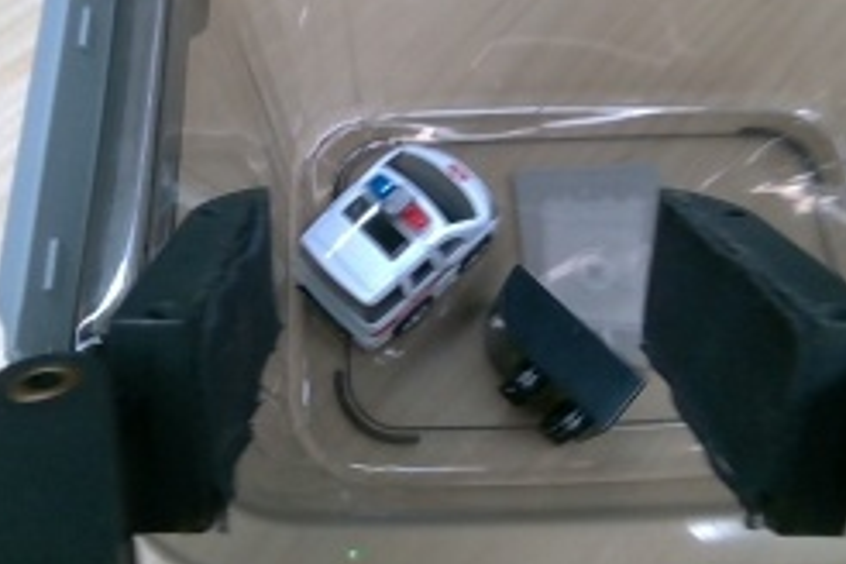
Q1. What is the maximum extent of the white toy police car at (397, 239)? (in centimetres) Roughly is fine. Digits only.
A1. 6

